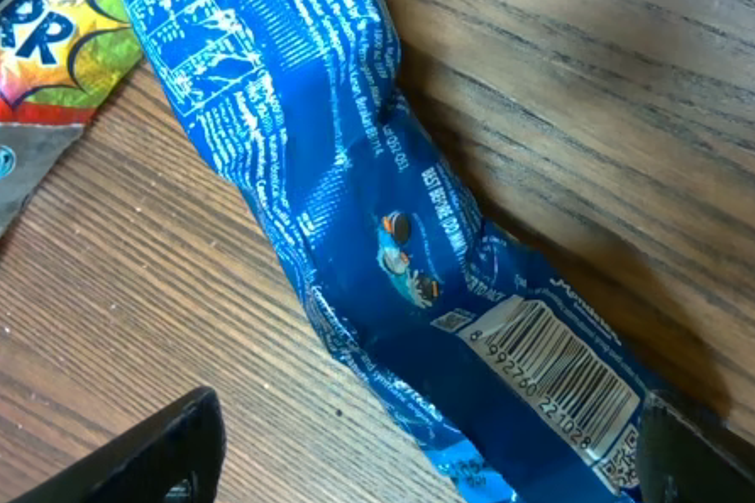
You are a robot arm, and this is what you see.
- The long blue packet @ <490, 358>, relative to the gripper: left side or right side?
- Right
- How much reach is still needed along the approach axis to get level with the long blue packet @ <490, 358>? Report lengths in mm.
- 9mm
